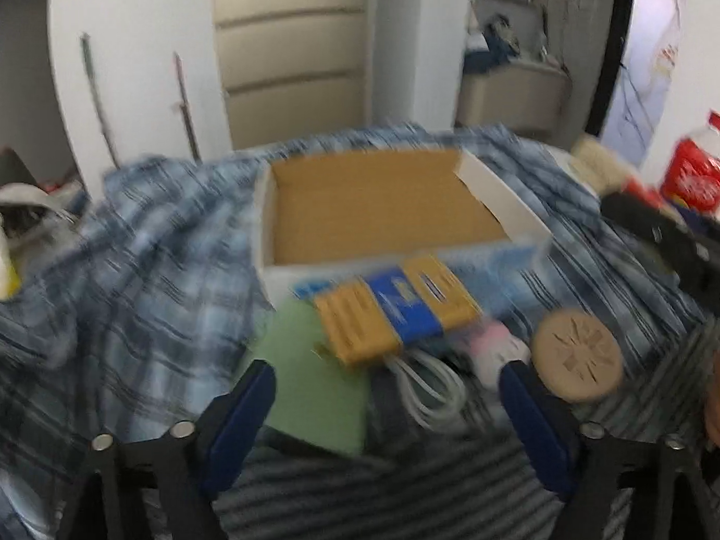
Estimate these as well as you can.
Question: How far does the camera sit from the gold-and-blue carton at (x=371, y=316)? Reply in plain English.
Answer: Close to 18.4cm.

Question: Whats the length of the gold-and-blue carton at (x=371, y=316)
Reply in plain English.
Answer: Roughly 8.9cm at its longest.

